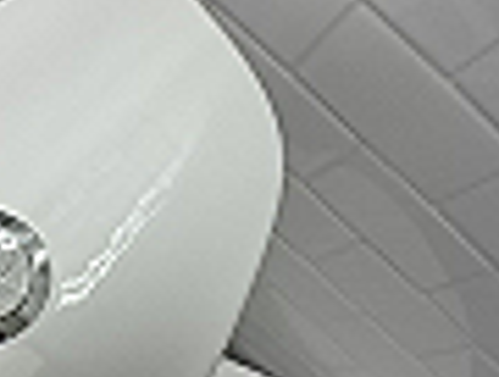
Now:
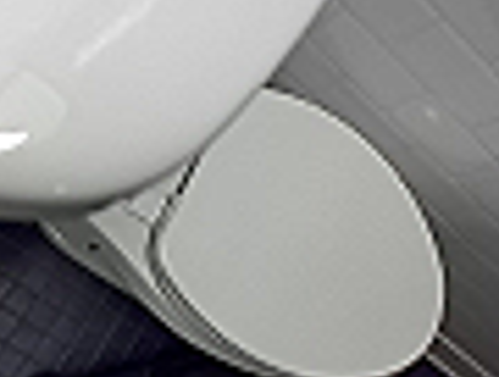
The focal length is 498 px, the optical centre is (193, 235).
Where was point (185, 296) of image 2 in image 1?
out of view
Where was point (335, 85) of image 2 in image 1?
[275, 346]
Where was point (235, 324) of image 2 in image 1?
out of view
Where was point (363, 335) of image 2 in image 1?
out of view
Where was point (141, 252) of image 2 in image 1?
out of view
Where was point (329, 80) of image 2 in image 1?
[269, 341]
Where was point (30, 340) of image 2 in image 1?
out of view
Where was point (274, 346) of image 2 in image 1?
out of view
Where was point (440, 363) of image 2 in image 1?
out of view
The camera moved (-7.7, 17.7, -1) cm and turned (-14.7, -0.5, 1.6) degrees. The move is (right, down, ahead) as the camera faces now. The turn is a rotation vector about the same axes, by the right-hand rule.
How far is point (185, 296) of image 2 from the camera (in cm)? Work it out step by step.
Match in image 1: out of view, so can't triangulate
Depth by eye ≈ 56.3 cm
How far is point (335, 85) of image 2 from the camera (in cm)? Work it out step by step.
Match in image 1: (275, 346)
Lens distortion: small
With the camera's turn undone = (275, 346) rotated by (14.7, 0.5, -1.6) degrees = (279, 214)
Disparity in y = 214 − 85 = 129 px
Pixels from centre = 214 − 235 = -21 px
Depth = (focal length × move down − pixels from centre × move ahead) ÷ disparity = (498 × 17.7 − (-21) × (-1)) ÷ 129 = (8814.6 − 21) ÷ 129 = 8793.6 ÷ 129 = 68.2 cm
